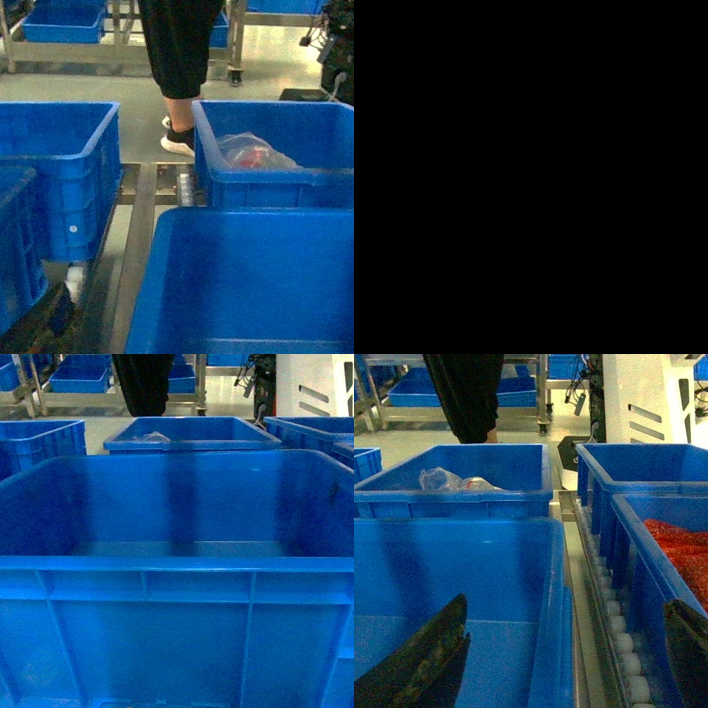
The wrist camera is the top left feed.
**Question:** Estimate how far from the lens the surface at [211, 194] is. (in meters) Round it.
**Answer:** Depth: 0.53 m.

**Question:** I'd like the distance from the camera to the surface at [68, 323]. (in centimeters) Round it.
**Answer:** Maybe 9 cm.

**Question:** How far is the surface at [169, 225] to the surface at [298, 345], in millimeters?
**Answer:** It comes to 208 mm.

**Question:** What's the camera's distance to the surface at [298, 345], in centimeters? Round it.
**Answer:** Its depth is about 44 cm.

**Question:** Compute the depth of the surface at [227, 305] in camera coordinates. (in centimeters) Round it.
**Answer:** Roughly 43 cm.

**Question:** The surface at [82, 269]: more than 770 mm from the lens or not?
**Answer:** No.

